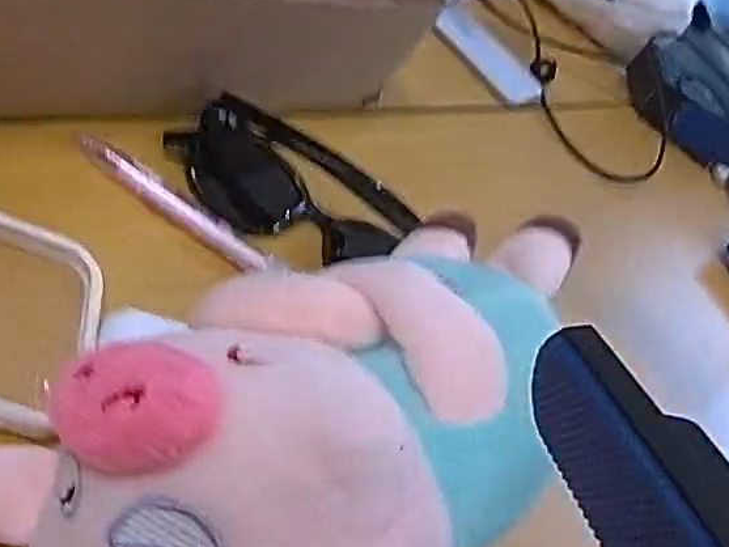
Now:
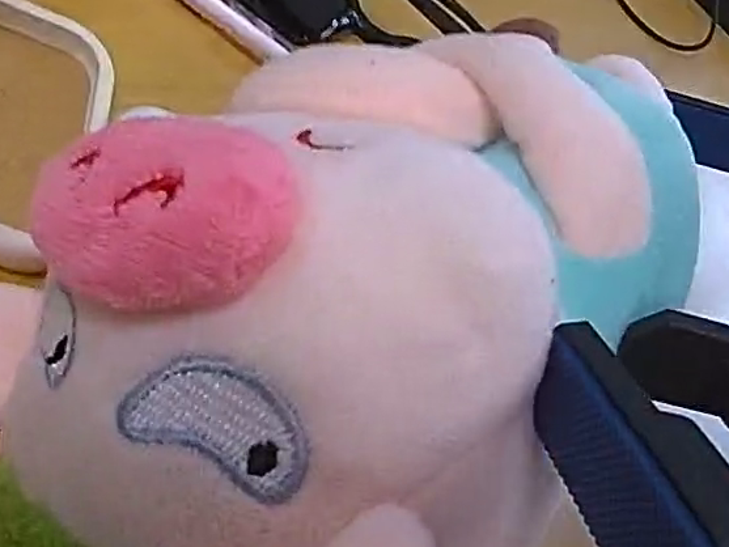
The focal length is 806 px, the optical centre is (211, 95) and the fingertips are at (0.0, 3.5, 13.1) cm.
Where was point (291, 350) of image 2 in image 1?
[217, 496]
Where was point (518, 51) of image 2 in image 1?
[403, 273]
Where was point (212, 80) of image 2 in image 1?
[183, 277]
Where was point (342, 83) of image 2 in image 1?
[270, 303]
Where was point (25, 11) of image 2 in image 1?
[30, 233]
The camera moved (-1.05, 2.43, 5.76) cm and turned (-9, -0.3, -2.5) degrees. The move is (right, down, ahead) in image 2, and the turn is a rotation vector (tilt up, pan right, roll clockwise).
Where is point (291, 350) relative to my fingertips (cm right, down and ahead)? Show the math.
Same point in image 1: (217, 496)
Lens distortion: noticeable, but triangulation still works here
Without the rotation = (217, 496) rotated by (9, 0.3, 2.5) degrees = (207, 348)
Shift in x = 207 - 291 = -84 px
Pixels from centre = 207 - 211 = -4 px
Depth = (focal length × move right - pixels from centre × move ahead) / shift = (806 × (-1.05) - (-4) × 5.76) / (-84) = (-846.3 - (-23.04)) / (-84) = -823.26 / (-84) = 9.8 cm
Right of the camera = (x - centre x) × depth / focal length = (291 - 211) × 9.8 / 806 = 1.0 cm
Down from the camera = (y - centre y) × depth / focal length = (350 - 95) × 9.8 / 806 = 3.1 cm
Offset = (right, down, depth) - fingertips = (1.0, 3.1, 9.8) - (0.0, 3.5, 13.1) = (1.0, -0.4, -3.3) cm
If I closed now, would that point be between the fingertips? maybe
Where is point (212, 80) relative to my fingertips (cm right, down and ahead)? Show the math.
Same point in image 1: (183, 277)
Lens distortion: small
Without the rotation = (183, 277) rotated by (9, 0.3, 2.5) degrees = (183, 146)
Shift in y = 146 - 80 = 66 px
Pixels from centre = 146 - 95 = 51 px
Depth = (focal length × move down - pixels from centre × move ahead) / shift = (806 × 2.43 - 51 × 5.76) / 66 = (1958.58 - 293.76) / 66 = 1664.82 / 66 = 25.2 cm
Right of the camera = (x - centre x) × depth / focal length = (212 - 211) × 25.2 / 806 = 0.0 cm
Down from the camera = (y - centre y) × depth / focal length = (80 - 95) × 25.2 / 806 = -0.5 cm
Offset = (right, down, depth) - fingertips = (0.0, -0.5, 25.2) - (0.0, 3.5, 13.1) = (0.0, -4.0, 12.1) cm
If I closed now, would that point be between the fingertips? no
